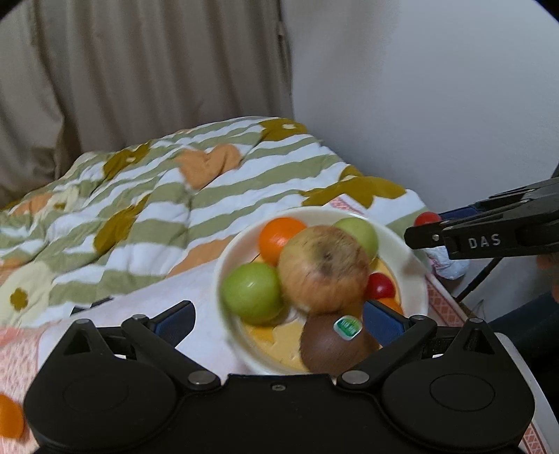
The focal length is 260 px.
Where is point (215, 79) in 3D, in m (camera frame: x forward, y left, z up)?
(1.076, 0.318, 0.809)

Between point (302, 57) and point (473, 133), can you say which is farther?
point (302, 57)

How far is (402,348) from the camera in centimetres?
7.4

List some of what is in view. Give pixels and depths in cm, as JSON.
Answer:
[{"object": "big brownish apple", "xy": [322, 267], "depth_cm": 18.5}, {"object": "small red fruit", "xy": [379, 285], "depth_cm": 22.5}, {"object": "cream bowl", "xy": [415, 268], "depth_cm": 23.2}, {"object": "sticker", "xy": [348, 328], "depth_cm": 18.1}]

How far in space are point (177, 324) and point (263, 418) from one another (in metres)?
0.09

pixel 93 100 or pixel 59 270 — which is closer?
pixel 59 270

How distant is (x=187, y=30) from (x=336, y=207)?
1.13m

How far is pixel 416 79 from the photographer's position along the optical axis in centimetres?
54.0

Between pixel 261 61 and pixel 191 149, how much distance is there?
2.158 feet

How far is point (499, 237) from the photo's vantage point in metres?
0.10

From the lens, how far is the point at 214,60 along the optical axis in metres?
1.00

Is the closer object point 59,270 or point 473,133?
point 473,133

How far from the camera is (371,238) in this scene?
24.3 cm

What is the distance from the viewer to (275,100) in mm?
1222

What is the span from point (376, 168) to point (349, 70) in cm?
37.6

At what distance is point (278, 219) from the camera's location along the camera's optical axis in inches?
10.48

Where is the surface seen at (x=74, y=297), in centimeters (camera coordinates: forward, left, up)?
(46.0, 47.6, -12.6)

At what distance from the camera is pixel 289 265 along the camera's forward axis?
0.635 ft
